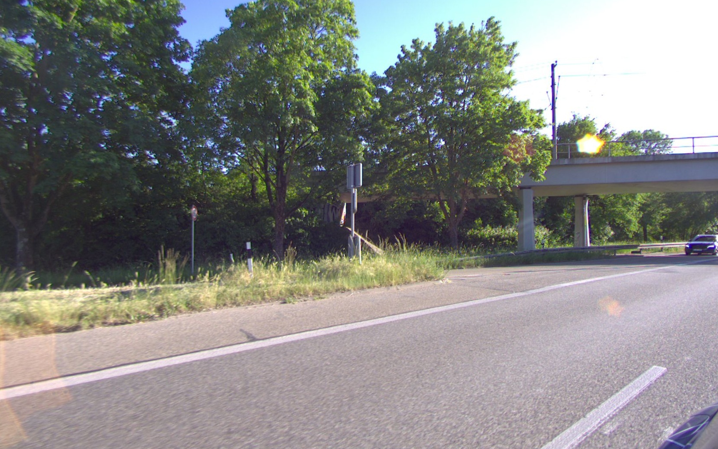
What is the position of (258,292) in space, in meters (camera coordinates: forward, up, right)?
(8.57, -1.32, -2.03)

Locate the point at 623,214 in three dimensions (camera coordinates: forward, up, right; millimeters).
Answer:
(48262, 1004, 28521)

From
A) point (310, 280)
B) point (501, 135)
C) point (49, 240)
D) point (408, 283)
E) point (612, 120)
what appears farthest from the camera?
point (612, 120)

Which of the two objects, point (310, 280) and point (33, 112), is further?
point (33, 112)

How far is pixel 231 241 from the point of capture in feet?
73.2

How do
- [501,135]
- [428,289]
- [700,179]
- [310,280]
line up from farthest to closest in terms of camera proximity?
[700,179] → [501,135] → [428,289] → [310,280]

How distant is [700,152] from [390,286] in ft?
92.2

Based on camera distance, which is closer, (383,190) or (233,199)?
(233,199)

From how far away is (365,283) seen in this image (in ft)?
34.5

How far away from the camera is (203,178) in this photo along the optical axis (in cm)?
2523

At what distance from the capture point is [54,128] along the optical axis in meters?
15.6

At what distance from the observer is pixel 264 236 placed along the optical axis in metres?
24.3

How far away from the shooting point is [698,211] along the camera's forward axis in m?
62.6

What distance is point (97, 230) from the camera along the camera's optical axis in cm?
2373

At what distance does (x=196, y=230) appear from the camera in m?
22.7

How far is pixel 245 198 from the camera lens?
28.3m

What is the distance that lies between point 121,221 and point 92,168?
31.2ft

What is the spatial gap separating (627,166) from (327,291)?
27.8 m

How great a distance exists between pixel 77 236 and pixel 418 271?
2007 centimetres

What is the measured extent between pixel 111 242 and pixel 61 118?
30.4ft

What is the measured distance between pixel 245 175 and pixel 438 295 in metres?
22.3

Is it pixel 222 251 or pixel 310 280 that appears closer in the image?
pixel 310 280

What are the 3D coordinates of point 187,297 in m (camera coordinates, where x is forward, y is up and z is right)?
(7.64, -1.28, -3.12)
